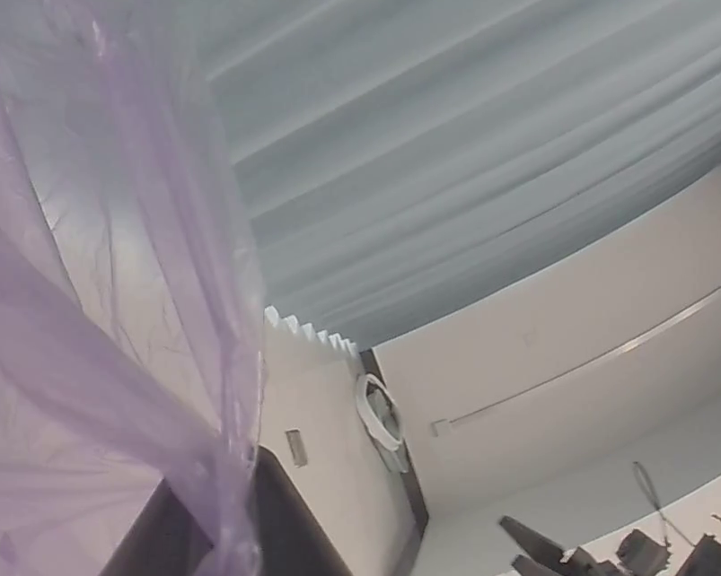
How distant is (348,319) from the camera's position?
210.8 cm

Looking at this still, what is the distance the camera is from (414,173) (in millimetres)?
1118

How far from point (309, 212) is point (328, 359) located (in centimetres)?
123.7

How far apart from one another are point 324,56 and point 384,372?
240.0 centimetres

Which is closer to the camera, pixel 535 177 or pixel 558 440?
pixel 535 177

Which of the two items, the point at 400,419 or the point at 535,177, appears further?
the point at 400,419

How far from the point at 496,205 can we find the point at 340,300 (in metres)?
0.656

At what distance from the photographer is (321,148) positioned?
0.864 meters

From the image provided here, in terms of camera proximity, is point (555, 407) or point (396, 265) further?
point (555, 407)

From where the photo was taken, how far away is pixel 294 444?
1447 mm

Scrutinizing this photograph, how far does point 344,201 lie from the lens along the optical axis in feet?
3.648

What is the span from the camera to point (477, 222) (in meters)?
1.602

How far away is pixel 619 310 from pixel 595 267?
0.283 m

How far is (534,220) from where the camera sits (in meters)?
1.851

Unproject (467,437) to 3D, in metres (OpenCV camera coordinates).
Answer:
(0.637, 0.861, 2.762)

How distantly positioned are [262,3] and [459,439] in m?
2.673

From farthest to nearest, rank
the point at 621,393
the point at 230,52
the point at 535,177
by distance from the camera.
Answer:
the point at 621,393 > the point at 535,177 > the point at 230,52

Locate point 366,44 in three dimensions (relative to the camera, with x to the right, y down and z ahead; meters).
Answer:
(0.025, -0.364, 0.656)

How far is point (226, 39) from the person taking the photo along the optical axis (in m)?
0.511

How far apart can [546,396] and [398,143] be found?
2.269m

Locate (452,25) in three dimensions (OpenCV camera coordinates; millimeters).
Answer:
(161, -389, 659)

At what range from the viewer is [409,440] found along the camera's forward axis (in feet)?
9.229

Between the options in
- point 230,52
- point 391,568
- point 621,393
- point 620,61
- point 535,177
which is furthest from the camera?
point 621,393
